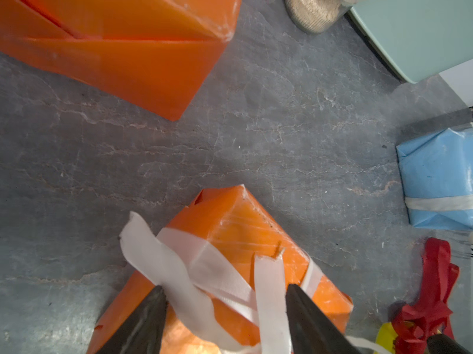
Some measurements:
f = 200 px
<question>From the wrist camera's view, on which side of the gripper, left or right, could another object sit without sharing the white satin ribbon at (438, 205)'s side?</question>
<answer>left</answer>
<question>Swiping the white satin ribbon at (438, 205) toward the gripper: left or right, from the camera's view?</question>
<answer>left</answer>
